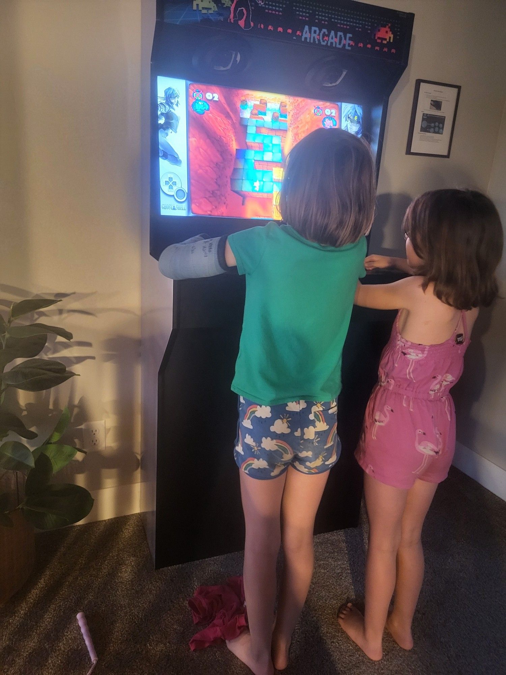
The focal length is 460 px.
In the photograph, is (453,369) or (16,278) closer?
(453,369)

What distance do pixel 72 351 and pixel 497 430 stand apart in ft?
6.58

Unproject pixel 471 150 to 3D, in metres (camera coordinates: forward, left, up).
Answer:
(2.17, -1.02, 0.88)

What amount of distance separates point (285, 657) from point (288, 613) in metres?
0.16

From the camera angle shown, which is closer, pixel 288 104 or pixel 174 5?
pixel 174 5

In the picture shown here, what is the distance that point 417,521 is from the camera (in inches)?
54.2

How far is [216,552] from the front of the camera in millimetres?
1739

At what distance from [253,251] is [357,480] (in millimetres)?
1240

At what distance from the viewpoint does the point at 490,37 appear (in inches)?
79.3

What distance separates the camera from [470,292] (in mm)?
1120

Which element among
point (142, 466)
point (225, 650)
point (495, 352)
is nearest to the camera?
point (225, 650)

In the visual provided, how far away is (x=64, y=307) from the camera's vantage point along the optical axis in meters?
1.66

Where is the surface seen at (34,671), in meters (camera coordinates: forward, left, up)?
(1.29, 0.61, -0.93)

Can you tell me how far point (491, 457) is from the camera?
233cm

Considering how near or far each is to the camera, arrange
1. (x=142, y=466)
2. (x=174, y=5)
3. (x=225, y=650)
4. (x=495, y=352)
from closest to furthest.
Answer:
(x=174, y=5)
(x=225, y=650)
(x=142, y=466)
(x=495, y=352)

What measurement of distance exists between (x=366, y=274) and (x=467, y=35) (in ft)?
4.64

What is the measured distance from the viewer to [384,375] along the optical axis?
51.8 inches

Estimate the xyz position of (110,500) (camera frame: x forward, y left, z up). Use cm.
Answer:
(190, 58, -67)

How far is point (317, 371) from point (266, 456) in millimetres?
241

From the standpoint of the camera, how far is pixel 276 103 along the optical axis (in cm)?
146

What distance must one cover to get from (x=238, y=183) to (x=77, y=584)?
144 cm

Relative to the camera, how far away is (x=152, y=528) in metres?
1.66
